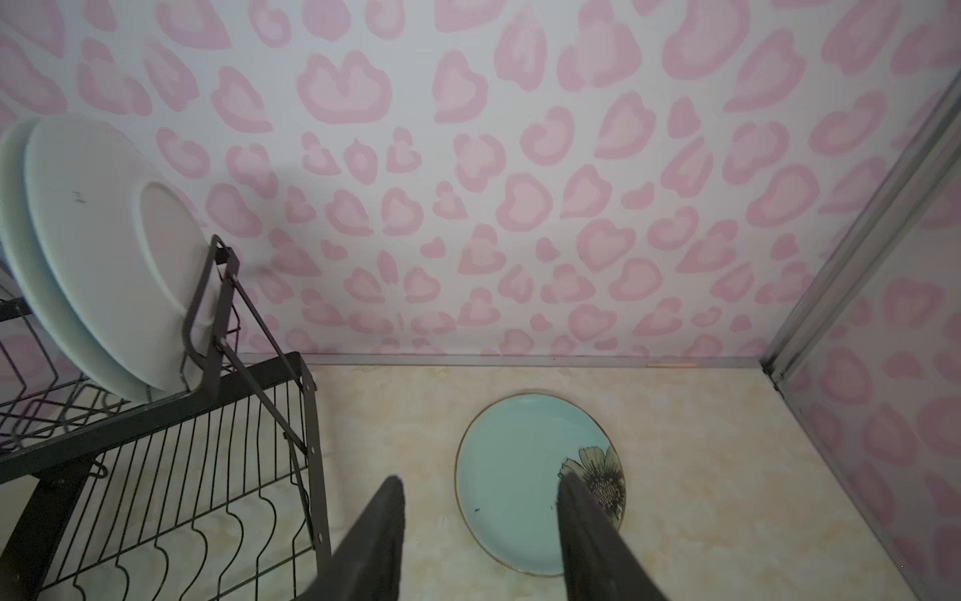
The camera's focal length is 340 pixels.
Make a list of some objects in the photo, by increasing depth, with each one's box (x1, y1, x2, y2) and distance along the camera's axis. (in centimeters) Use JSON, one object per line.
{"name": "white plate", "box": [24, 114, 215, 392], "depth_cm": 20.7}
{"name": "light green plate", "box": [455, 393, 626, 576], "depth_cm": 43.4}

